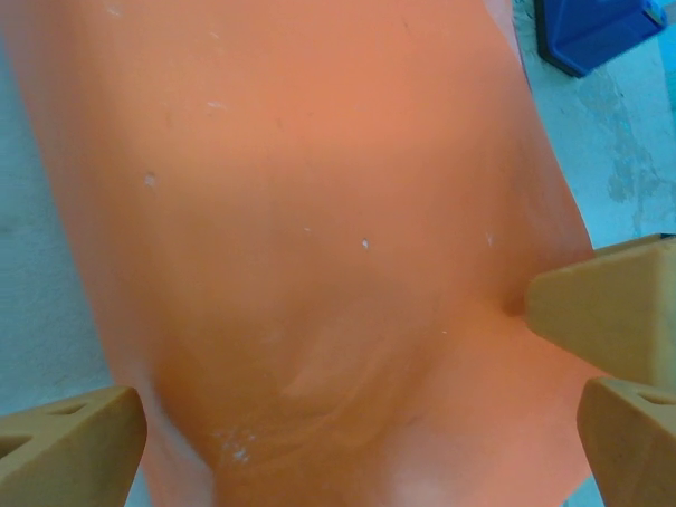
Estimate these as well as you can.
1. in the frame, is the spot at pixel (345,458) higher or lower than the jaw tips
Lower
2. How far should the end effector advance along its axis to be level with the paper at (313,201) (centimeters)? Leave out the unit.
2.1
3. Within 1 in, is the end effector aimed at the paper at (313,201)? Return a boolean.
False
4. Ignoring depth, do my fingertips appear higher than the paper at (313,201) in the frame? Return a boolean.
False
